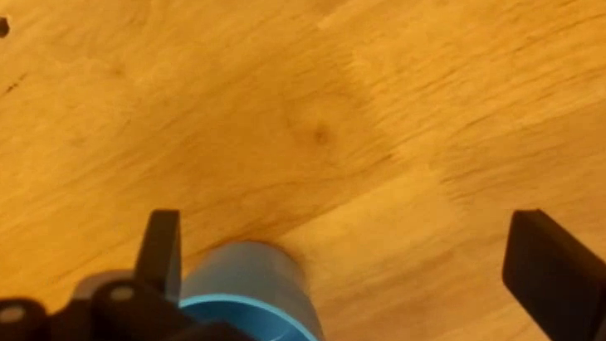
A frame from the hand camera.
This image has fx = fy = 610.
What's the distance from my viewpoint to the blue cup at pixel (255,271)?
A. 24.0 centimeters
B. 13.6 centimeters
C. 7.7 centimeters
A
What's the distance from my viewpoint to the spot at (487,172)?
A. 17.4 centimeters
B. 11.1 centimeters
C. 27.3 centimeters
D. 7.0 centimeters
C
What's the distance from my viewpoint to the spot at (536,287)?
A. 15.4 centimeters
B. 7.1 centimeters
A
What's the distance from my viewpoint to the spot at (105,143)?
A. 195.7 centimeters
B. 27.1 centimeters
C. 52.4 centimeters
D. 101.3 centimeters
B
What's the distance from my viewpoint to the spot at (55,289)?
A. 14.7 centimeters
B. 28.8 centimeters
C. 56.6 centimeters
B
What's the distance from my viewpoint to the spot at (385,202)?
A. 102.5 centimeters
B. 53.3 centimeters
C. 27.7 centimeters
C
